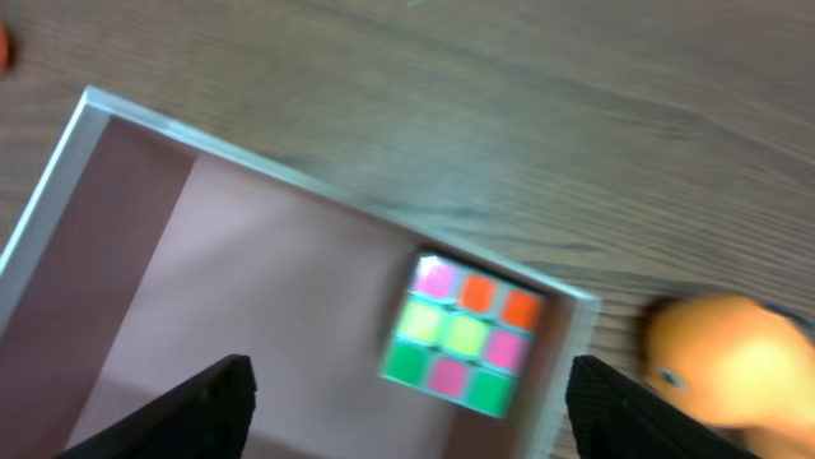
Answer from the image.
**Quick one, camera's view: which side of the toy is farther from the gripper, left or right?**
Right

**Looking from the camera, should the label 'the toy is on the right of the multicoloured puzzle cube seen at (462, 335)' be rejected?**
No

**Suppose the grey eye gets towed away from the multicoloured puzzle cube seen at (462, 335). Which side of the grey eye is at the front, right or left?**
Right

